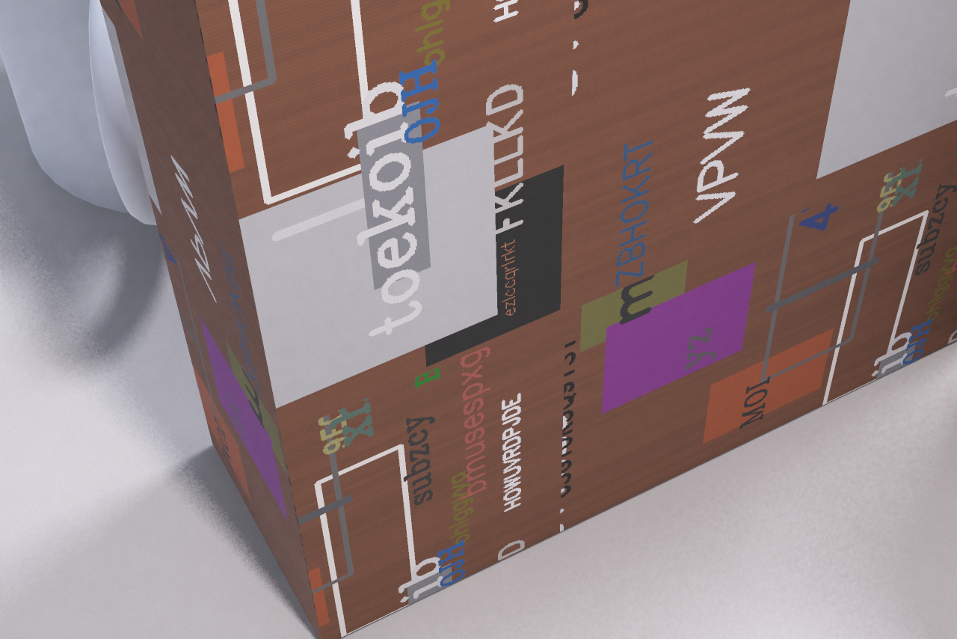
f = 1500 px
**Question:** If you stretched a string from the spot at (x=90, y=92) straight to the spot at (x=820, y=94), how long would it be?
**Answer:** around 16.6 cm

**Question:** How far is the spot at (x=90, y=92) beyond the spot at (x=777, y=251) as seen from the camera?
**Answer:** around 6.5 cm

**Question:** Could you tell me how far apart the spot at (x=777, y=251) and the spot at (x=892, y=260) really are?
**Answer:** around 3.4 cm

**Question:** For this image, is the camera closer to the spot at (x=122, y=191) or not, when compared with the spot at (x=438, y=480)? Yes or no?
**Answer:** no

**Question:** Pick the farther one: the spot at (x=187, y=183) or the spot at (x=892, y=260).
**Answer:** the spot at (x=892, y=260)

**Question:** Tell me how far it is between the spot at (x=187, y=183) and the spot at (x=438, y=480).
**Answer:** around 7.1 cm

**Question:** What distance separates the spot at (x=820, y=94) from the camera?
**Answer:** around 24.0 cm

